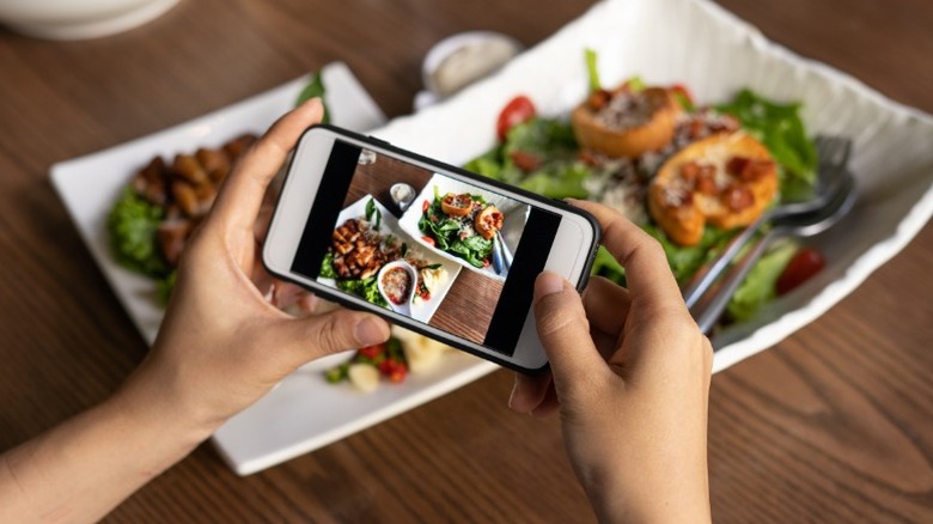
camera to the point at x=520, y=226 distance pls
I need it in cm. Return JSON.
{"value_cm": 57.1}
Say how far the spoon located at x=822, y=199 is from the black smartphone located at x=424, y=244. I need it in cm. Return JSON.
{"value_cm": 27.5}
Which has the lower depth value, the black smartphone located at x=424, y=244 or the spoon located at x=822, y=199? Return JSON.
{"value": "black smartphone"}
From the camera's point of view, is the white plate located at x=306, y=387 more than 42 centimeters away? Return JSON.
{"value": true}
